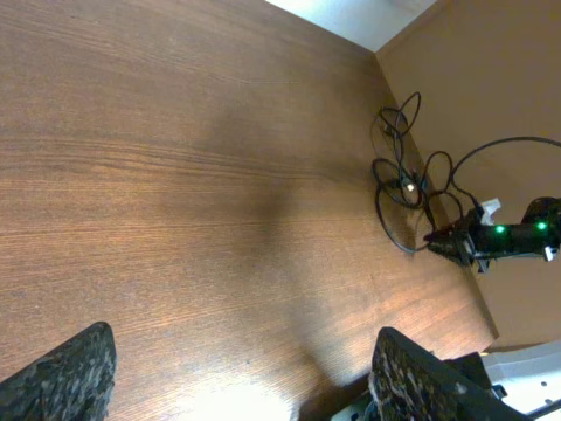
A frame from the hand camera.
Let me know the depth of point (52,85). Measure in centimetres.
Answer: The depth is 39.0 centimetres.
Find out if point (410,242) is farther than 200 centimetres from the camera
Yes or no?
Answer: No
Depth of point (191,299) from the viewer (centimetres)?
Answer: The depth is 40.6 centimetres.
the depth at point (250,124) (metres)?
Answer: Point (250,124) sits about 0.592 metres away.
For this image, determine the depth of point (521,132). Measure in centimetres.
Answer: The depth is 87.0 centimetres.
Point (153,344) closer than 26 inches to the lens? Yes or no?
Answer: Yes
